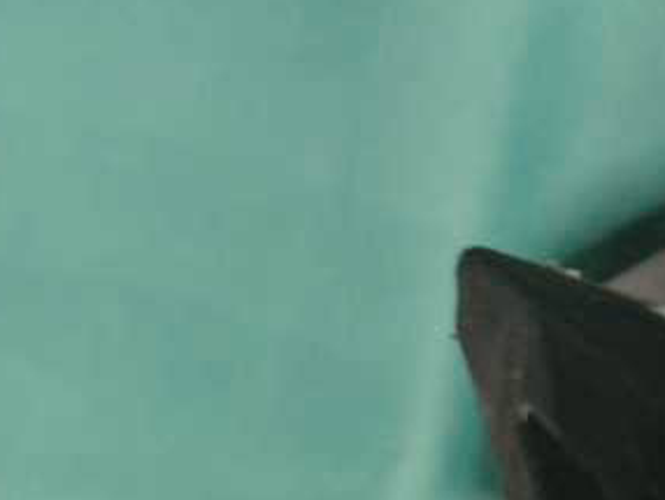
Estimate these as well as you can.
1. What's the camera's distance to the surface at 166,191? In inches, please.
16.0 inches
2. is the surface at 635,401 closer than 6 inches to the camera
yes
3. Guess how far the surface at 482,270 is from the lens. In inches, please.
6.1 inches
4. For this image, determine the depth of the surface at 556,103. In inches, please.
15.6 inches
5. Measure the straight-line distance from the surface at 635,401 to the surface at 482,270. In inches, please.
1.7 inches
